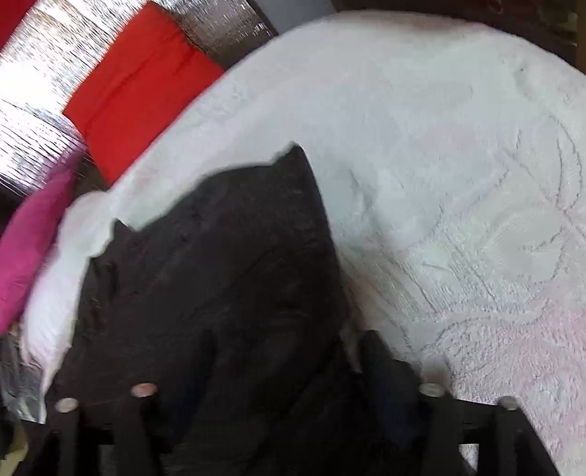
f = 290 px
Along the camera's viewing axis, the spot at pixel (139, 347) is 19.9 cm out.
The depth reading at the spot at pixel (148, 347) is 19.2 cm.
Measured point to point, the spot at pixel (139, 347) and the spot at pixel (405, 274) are 20.9 cm apart.
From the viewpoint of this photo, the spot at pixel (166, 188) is 33.3 cm away.
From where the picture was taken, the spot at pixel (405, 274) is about 14.0 cm away.
